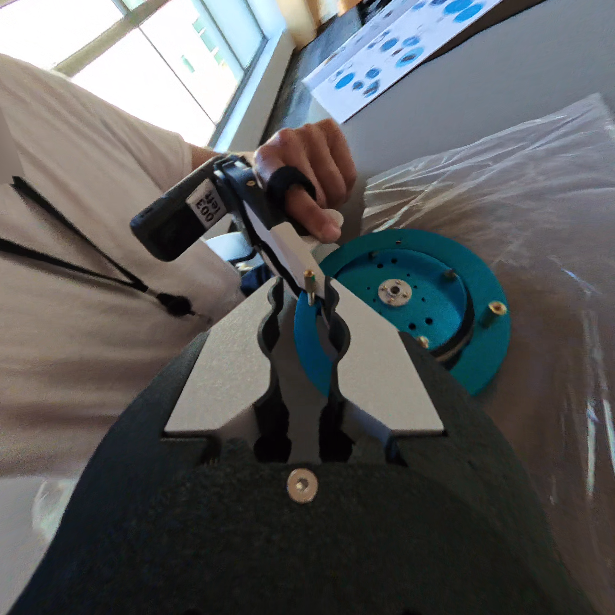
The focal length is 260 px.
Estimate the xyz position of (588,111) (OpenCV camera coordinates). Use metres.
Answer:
(0.207, -0.144, 0.190)

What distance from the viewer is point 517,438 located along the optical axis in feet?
0.417

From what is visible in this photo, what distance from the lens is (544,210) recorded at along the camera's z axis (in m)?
0.172

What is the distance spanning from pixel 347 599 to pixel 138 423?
0.186 feet

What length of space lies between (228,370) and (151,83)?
9.292ft

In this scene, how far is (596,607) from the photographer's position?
0.095m

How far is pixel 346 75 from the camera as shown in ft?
1.495

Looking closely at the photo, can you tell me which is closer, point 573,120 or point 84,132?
point 573,120

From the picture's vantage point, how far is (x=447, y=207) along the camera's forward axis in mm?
214

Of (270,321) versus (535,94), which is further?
(535,94)

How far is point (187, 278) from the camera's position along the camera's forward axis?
1.232 feet

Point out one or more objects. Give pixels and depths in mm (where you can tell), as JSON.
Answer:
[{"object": "clear plastic bag", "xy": [499, 166]}, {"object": "small brass standoff", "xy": [309, 286], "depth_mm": 165}, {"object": "blue round disc assembly", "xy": [482, 366], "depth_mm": 131}]

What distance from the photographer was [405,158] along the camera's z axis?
0.900 feet

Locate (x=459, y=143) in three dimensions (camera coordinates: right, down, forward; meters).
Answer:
(0.143, -0.154, 0.243)

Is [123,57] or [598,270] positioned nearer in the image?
[598,270]

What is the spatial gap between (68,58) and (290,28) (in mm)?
3297

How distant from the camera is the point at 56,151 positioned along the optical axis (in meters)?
0.276

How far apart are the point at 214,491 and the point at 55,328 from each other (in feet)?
0.987
